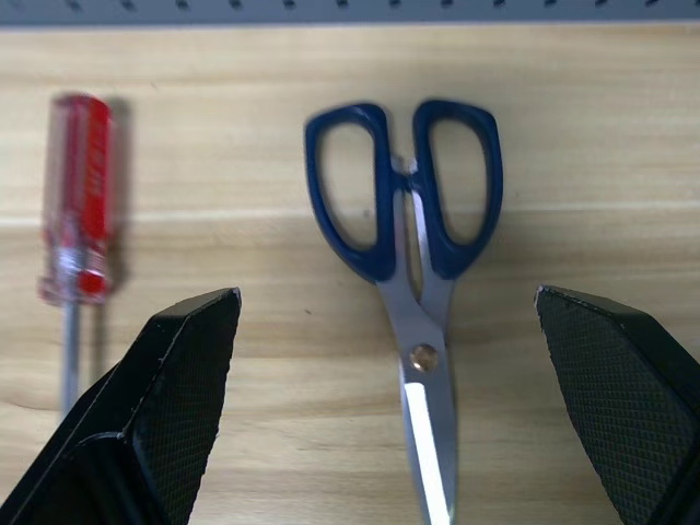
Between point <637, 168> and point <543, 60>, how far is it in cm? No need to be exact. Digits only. 7
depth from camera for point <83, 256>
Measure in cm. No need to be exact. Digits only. 16
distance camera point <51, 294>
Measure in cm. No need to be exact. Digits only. 16
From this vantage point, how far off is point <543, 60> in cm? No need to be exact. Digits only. 20
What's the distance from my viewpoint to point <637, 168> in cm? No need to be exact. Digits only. 19
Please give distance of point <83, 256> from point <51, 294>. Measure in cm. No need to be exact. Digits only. 2
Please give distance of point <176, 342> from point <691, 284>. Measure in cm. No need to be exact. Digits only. 20
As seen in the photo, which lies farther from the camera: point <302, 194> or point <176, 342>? point <302, 194>
